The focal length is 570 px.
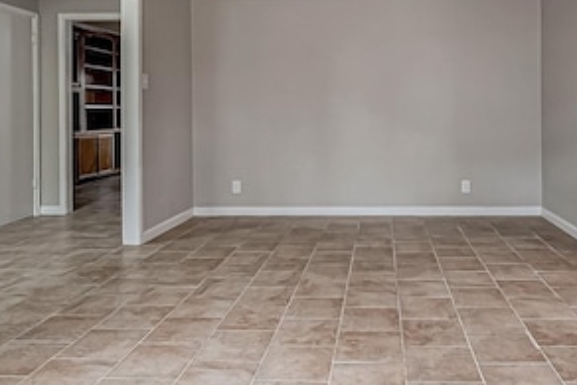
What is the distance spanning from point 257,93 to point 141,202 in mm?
1738

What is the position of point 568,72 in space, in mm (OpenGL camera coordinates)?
(2505, 1072, -4704)

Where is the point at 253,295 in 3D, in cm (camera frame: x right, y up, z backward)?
(-19, -61, -366)

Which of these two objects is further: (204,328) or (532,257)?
(532,257)

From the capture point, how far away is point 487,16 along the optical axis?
551 centimetres

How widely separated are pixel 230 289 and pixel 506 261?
2.01m

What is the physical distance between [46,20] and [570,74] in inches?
213

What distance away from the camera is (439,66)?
5.68m

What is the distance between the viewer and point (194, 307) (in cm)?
350

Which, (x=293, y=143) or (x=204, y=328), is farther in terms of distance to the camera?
(x=293, y=143)

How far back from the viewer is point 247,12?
19.4 ft

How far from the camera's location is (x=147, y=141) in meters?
5.09

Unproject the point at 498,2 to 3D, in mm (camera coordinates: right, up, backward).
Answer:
(2193, 1972, -5473)

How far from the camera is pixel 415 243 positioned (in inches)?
189

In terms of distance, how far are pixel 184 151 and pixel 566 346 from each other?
4.26m

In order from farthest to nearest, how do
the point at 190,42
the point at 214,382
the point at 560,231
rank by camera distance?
the point at 190,42, the point at 560,231, the point at 214,382

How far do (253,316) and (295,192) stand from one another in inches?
116

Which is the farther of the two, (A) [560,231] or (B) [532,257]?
(A) [560,231]

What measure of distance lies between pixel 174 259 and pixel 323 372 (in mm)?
2285

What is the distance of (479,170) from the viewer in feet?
19.0

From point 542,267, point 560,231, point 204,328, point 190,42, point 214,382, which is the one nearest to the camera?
point 214,382

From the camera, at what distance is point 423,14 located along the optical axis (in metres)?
5.63

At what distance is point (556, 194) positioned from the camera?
5.27 m
